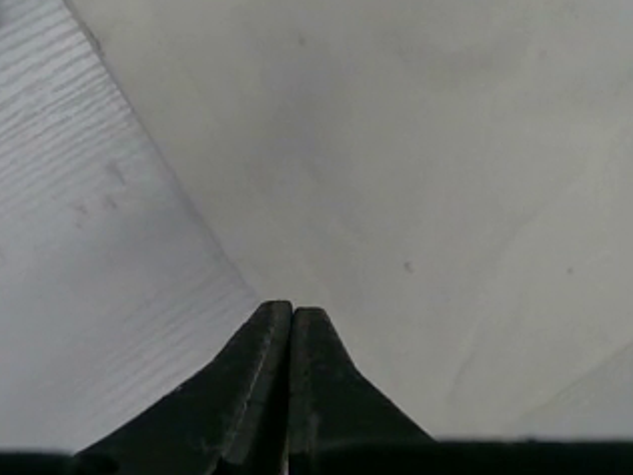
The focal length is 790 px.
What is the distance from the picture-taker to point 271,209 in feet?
0.87

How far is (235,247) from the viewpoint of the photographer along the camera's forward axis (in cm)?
26.5

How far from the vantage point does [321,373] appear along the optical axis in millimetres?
104

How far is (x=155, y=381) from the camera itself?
27.2cm

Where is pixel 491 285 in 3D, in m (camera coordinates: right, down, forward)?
(0.063, 0.017, 0.282)

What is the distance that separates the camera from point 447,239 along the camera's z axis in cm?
27.6

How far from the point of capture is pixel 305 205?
26.6 centimetres

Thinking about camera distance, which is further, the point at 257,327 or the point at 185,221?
the point at 185,221

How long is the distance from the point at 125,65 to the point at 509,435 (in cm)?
19.3

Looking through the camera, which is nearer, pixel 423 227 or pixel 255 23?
pixel 255 23

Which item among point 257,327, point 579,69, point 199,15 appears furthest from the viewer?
point 579,69

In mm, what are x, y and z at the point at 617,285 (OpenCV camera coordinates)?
(112, 18, 289)

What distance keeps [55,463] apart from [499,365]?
0.27m

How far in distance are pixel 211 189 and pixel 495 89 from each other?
0.335 feet

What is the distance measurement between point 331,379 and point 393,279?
0.18 meters

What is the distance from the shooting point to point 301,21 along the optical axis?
9.93 inches

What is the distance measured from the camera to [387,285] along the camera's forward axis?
10.87 inches

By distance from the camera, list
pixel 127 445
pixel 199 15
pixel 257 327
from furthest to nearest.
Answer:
1. pixel 199 15
2. pixel 257 327
3. pixel 127 445

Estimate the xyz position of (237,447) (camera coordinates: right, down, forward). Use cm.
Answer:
(-0.8, 2.2, 8.1)

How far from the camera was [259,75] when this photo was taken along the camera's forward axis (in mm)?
254

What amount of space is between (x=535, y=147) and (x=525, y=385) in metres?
0.09

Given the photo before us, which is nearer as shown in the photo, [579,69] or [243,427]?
[243,427]

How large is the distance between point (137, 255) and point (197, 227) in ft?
0.07
